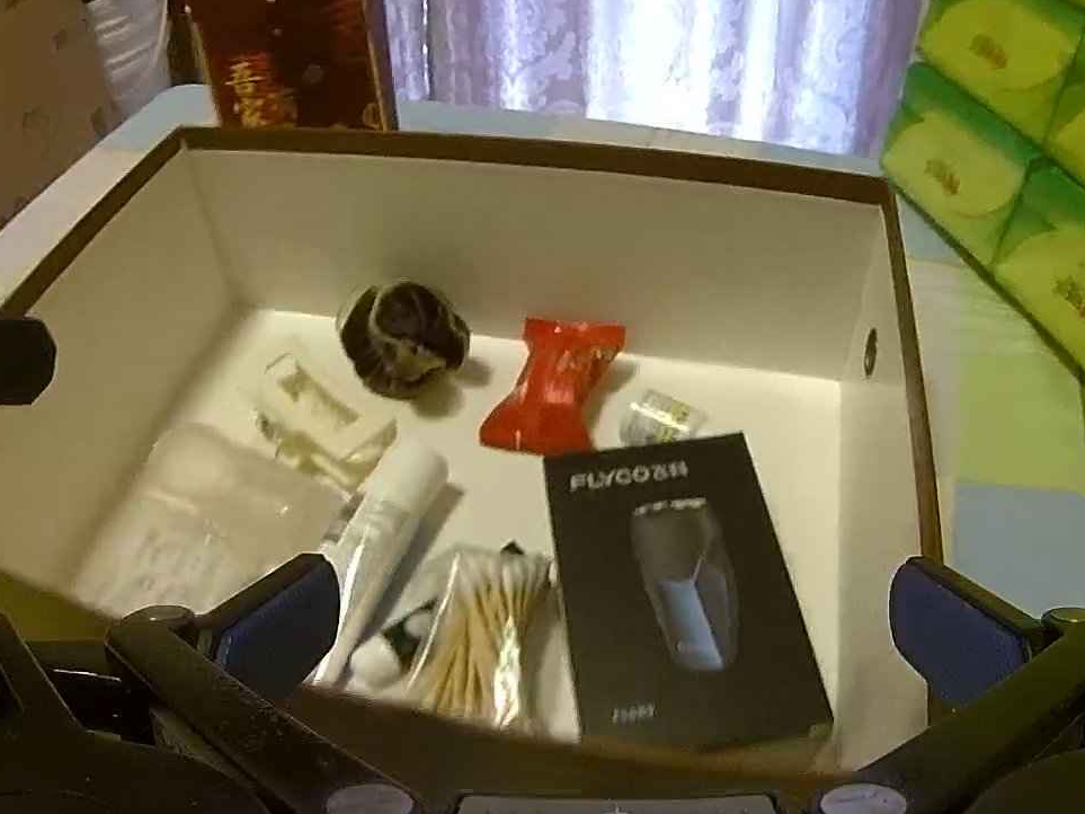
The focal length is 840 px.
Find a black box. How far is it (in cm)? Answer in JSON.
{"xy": [688, 646], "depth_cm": 26.3}
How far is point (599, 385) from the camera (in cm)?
41.2
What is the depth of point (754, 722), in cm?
24.3
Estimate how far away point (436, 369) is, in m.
0.39
